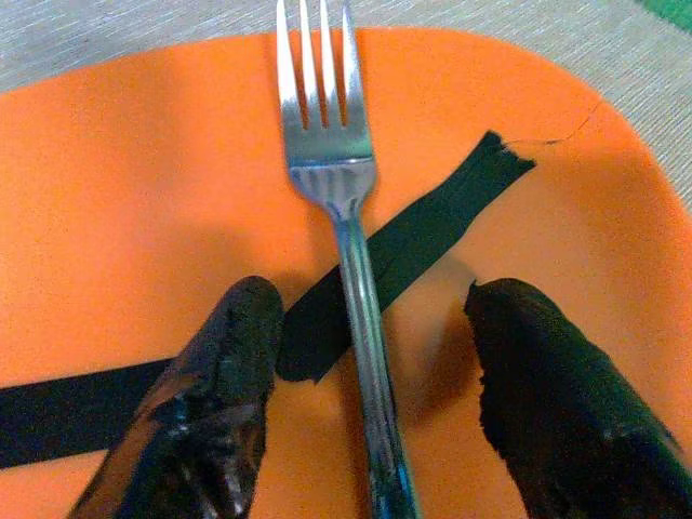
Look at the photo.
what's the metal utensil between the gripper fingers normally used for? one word Eating
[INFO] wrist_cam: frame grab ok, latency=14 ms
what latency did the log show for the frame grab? 14 ms
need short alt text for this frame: Fork between black gripper fingers on orange surface
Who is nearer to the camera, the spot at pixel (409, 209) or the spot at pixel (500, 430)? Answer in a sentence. Weighing the spot at pixel (409, 209) against the spot at pixel (500, 430) for camera distance, the nearer is the spot at pixel (500, 430).
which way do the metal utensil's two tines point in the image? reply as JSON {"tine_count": 4, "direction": "up", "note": "it has four tines, not two"}
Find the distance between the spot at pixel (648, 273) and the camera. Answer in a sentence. As far as I can tell, the spot at pixel (648, 273) is 11.1 cm from the camera.
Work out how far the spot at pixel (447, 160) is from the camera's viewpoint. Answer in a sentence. The spot at pixel (447, 160) sits 12.6 cm from the camera.
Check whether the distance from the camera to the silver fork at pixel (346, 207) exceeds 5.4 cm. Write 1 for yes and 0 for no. 1
